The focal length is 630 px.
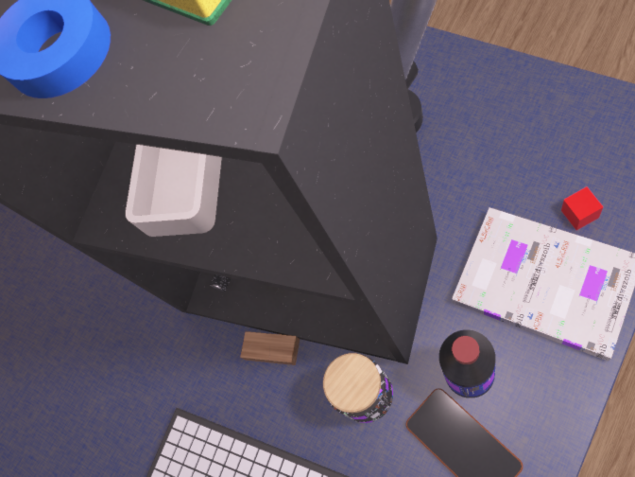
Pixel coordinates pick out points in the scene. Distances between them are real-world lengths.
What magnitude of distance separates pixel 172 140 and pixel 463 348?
1.499ft

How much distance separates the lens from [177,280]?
917mm

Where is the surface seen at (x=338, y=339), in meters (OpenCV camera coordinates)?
(0.030, 0.142, 0.880)

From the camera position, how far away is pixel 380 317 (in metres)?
0.639

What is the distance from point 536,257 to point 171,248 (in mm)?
488

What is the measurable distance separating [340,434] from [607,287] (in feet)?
1.330

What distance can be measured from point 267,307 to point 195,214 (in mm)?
324

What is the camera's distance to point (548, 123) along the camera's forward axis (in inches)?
36.95

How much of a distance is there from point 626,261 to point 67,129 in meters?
0.711

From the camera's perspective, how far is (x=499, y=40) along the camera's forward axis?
2.077 meters

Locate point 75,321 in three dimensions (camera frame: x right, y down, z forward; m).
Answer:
(-0.385, 0.132, 1.016)

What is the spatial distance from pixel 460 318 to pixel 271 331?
0.894ft

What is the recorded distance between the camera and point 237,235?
65.3 centimetres

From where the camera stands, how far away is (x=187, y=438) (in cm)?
87.9

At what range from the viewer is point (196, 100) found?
1.185 feet

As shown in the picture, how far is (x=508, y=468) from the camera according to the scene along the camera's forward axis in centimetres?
76.9

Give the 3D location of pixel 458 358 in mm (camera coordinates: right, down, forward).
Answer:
(159, 134, 696)

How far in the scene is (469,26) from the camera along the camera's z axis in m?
2.128
